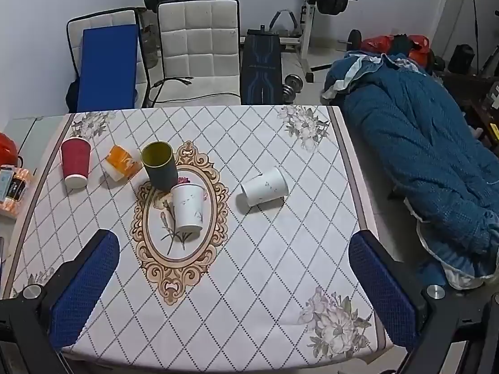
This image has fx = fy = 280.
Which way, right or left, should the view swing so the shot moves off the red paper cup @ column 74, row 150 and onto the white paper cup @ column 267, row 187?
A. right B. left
A
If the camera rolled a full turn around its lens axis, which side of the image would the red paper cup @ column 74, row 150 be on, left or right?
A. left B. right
A
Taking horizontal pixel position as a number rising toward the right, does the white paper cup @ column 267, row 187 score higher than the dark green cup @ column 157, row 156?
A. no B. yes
B
